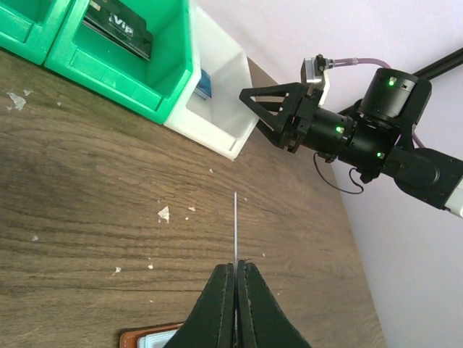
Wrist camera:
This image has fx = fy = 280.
To line up with the gripper, the blue credit card at (x=203, y=90) should be shifted sideways, as seen in the image, to the right.
Which way the black card at (x=108, y=17) moves to reach the white bin at (x=213, y=127), left or right in the image: right.
The vertical direction in the picture that takes the blue credit card at (x=203, y=90) to the black card at (x=108, y=17) is up.
